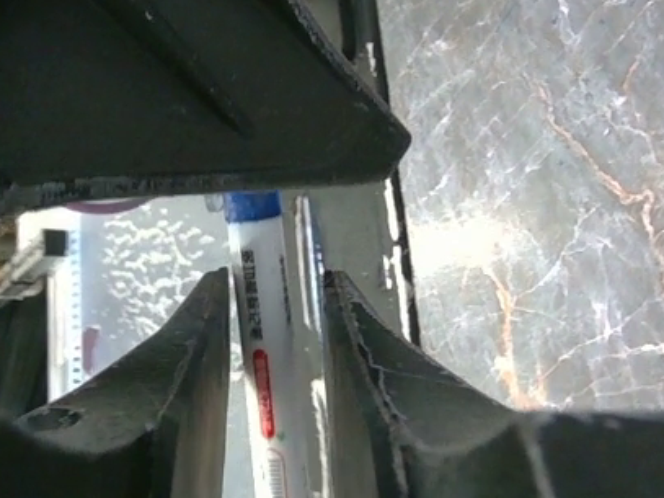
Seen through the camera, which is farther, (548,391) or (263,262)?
(548,391)

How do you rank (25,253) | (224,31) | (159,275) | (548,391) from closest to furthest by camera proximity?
(224,31) → (548,391) → (159,275) → (25,253)

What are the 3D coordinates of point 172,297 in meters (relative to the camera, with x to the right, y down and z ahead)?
(-0.118, 0.035, 0.515)

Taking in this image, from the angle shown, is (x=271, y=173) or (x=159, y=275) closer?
(x=271, y=173)

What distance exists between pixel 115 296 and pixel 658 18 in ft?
1.631

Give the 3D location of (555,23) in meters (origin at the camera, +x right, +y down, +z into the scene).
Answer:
(0.082, -0.083, 0.259)

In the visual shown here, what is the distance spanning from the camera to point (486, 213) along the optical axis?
28.4cm

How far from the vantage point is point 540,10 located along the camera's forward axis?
0.265 meters

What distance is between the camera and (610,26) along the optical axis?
24.1 centimetres

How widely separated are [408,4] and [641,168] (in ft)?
0.462

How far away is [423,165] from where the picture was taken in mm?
313

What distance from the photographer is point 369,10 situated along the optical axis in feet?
1.132

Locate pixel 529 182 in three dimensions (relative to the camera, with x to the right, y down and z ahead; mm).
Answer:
(74, -25, 268)

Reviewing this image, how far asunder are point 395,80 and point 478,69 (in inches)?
1.99

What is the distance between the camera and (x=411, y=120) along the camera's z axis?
0.320m

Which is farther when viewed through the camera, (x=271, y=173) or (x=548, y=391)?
(x=548, y=391)

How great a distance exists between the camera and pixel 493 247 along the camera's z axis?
0.281 meters

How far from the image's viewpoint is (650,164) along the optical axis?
0.231m

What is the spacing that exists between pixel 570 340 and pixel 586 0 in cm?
11.9

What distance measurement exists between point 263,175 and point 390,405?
2.36 inches

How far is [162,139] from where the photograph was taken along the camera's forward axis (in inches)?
4.56

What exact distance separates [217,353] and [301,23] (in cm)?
6.1

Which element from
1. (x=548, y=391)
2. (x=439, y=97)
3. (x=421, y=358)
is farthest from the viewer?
(x=439, y=97)
